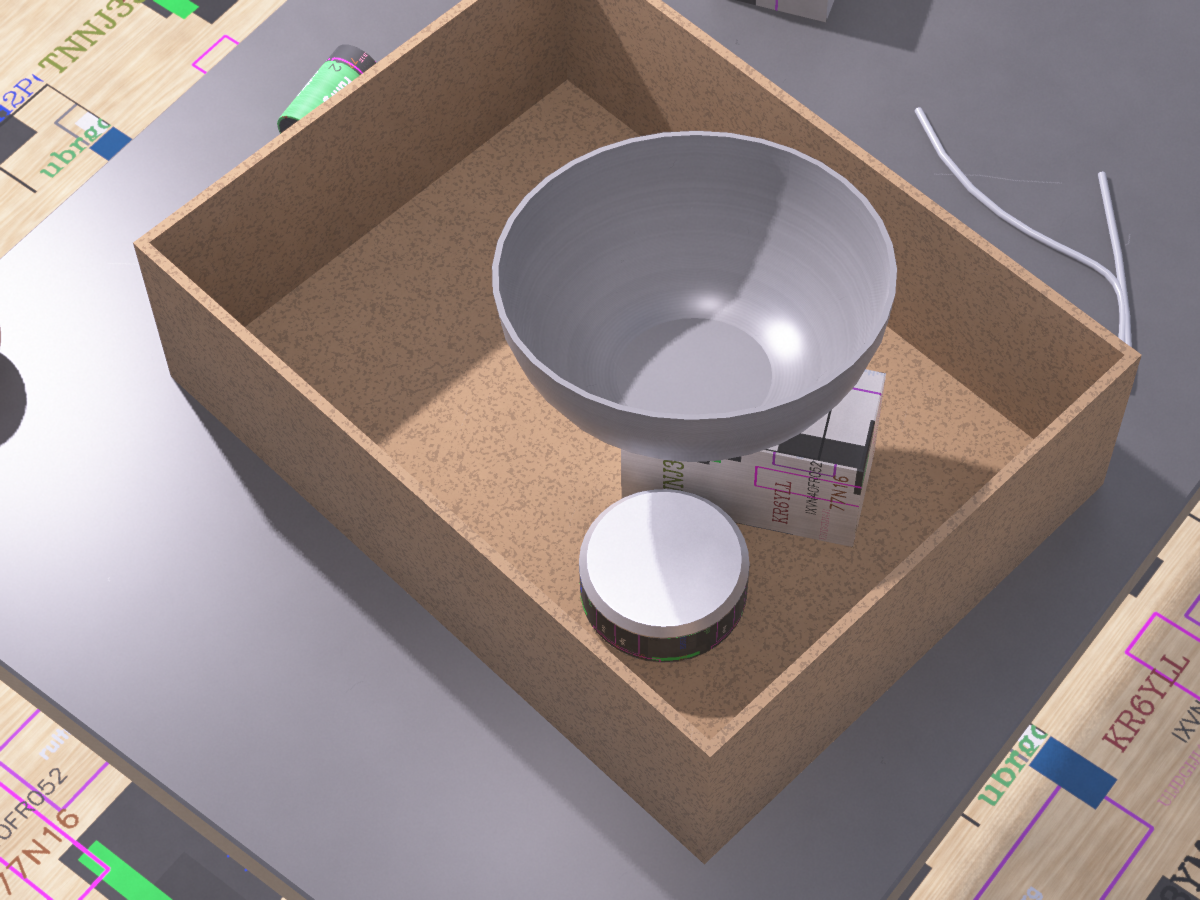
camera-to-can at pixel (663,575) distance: 1.25 m
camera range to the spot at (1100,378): 1.21 m
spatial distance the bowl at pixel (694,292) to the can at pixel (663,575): 0.15 m
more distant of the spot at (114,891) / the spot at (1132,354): the spot at (114,891)
